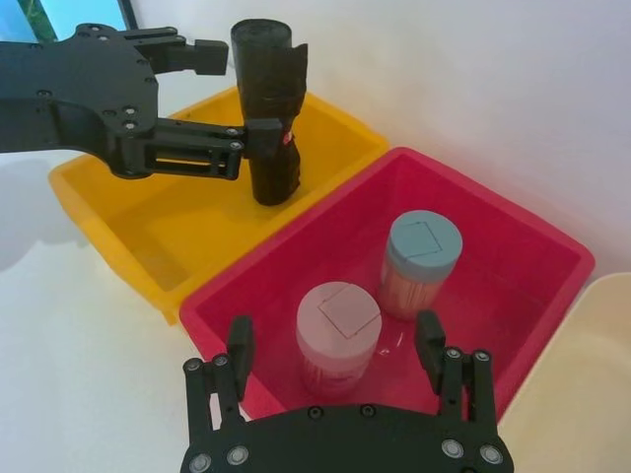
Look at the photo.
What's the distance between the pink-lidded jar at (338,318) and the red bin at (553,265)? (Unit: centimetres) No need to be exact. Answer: 19cm
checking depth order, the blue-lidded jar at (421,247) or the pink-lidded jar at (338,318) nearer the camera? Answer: the pink-lidded jar
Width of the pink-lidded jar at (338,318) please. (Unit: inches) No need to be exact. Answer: 2in
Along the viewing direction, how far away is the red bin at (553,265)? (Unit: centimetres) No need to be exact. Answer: 30cm
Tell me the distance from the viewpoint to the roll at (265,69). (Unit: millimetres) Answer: 272mm
